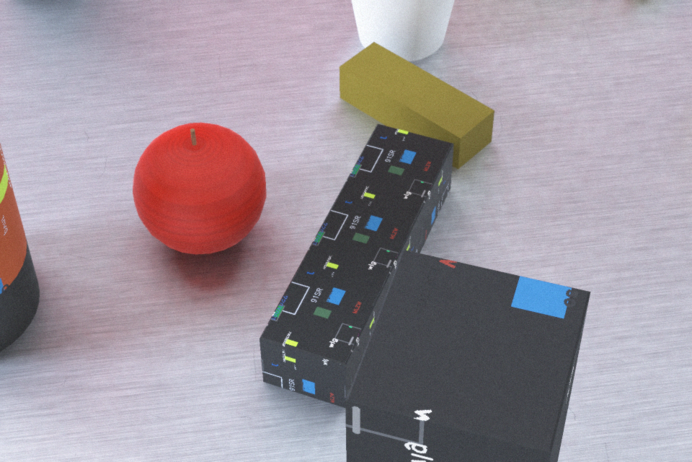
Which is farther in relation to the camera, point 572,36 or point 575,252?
point 572,36

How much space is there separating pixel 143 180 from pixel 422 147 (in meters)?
0.160

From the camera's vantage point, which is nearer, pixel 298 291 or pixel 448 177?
pixel 298 291

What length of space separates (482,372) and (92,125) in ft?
1.504

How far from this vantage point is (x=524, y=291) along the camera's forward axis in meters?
0.472

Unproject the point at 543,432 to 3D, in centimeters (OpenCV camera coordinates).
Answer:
(6.4, 6.5, 43.2)

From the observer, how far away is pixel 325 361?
2.205 ft

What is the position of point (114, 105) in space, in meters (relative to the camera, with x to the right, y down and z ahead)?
(-0.147, -0.080, 0.855)

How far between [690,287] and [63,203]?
0.367 m

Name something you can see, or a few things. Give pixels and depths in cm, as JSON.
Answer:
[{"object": "box", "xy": [355, 263], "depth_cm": 71.2}]

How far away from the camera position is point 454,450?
0.444 meters

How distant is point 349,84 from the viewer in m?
0.843

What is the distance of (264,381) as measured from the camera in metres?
0.706

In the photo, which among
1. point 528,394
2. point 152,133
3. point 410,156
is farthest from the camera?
point 152,133

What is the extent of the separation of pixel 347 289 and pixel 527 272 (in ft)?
0.384

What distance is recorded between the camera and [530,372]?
0.448 m

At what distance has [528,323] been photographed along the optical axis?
462 mm

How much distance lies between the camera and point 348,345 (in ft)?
2.216
